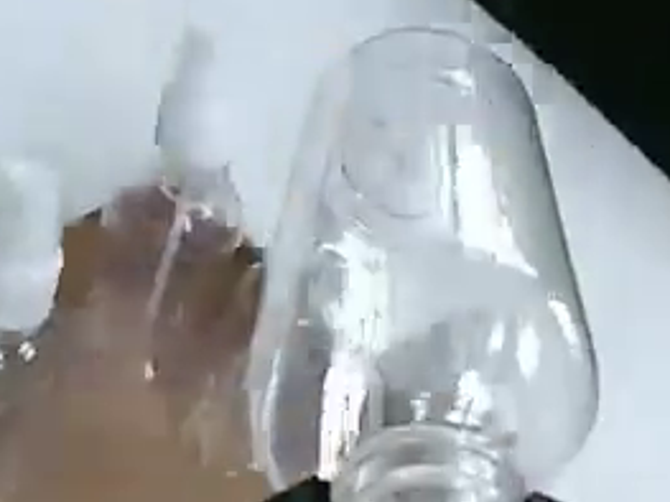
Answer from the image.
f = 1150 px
The point at 253,174 sits 47.6 centimeters from the camera.
For the point at 171,324 versus the point at 98,136, closer to the camera is the point at 171,324.
Of the point at 230,378 and the point at 156,87, the more distant from the viewpoint is the point at 156,87.
The range from the camera to the point at 574,207 is 51.3 centimeters.
From the point at 156,87 to the point at 253,174 it is 5.5 centimeters.
